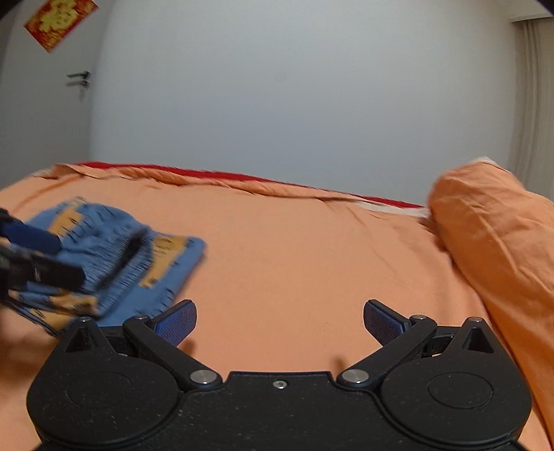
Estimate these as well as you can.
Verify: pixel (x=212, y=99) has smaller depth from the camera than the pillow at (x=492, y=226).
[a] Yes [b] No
[b] No
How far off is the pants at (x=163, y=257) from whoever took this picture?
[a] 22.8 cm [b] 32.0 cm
[a] 22.8 cm
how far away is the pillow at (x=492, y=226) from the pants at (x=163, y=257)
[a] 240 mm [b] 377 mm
[b] 377 mm
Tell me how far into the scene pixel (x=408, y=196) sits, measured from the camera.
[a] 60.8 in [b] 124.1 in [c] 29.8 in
[a] 60.8 in
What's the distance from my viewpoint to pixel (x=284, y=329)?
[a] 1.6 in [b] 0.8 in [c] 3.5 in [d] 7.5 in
[d] 7.5 in
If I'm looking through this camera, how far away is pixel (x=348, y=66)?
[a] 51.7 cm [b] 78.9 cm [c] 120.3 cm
[c] 120.3 cm
